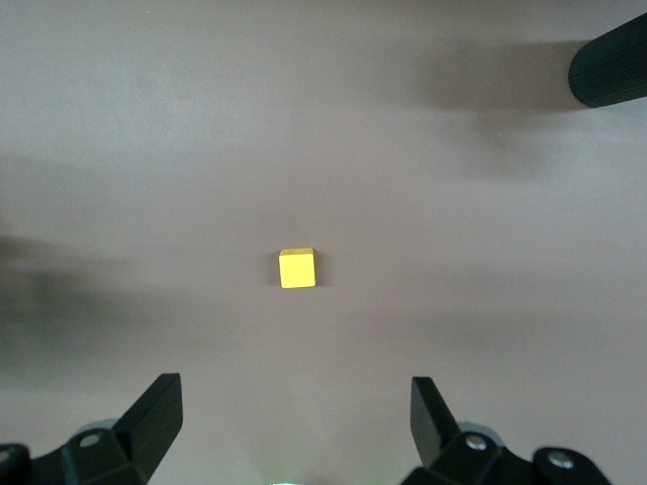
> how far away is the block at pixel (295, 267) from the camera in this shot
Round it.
56 centimeters
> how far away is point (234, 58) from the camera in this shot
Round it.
56 centimeters
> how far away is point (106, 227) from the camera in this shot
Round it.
61 centimeters
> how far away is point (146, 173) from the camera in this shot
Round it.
60 centimeters
